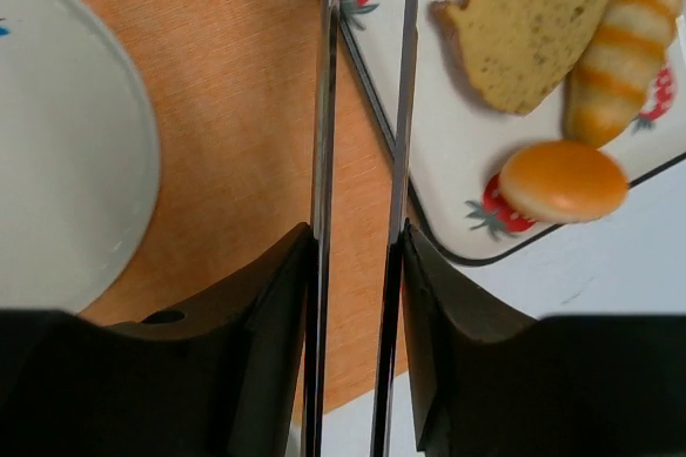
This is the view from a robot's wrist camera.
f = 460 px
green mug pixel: Not in frame.
